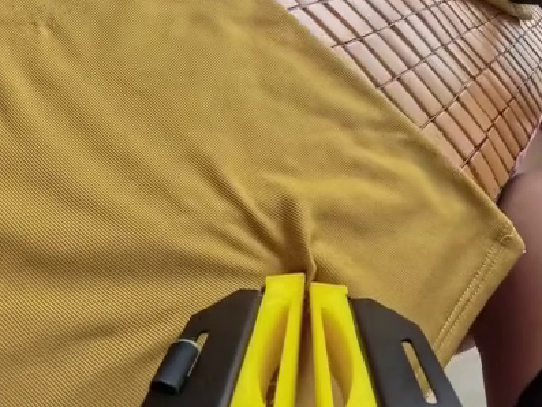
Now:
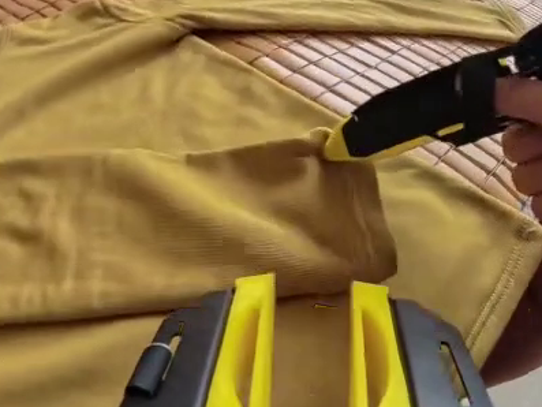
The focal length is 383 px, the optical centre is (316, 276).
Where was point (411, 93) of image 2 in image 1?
moved
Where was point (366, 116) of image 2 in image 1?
moved
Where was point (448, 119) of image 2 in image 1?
moved
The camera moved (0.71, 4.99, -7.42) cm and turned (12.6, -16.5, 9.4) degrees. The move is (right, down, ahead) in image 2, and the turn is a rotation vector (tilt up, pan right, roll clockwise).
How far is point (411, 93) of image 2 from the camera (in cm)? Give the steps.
Same point in image 1: it moved, so can't triangulate
Depth by eye: about 17.0 cm
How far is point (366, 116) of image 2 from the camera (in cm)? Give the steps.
Same point in image 1: it moved, so can't triangulate
Depth by eye: about 18.5 cm
